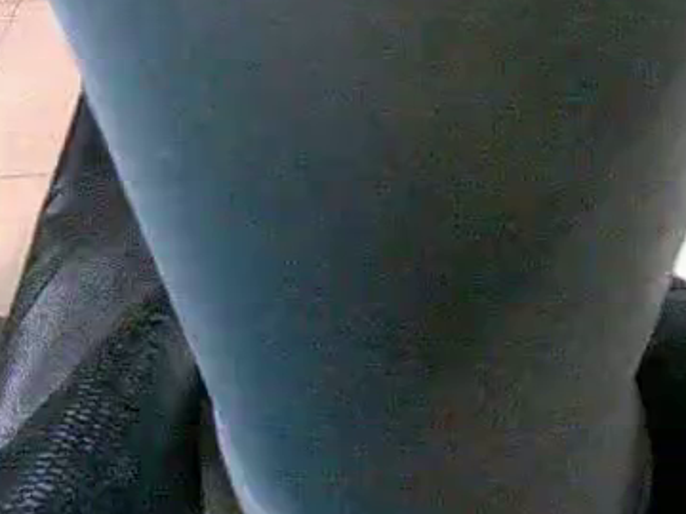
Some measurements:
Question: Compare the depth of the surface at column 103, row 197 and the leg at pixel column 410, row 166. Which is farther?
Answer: the surface at column 103, row 197

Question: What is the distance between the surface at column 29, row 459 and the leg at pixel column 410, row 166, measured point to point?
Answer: about 4.2 centimetres

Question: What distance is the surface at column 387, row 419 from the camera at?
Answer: about 6.2 centimetres

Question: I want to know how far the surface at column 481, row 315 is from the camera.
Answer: about 5.5 centimetres

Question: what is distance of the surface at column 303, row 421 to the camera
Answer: about 6.4 centimetres

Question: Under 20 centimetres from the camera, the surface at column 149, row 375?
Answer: yes

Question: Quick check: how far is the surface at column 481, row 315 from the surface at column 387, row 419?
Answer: about 1.3 centimetres

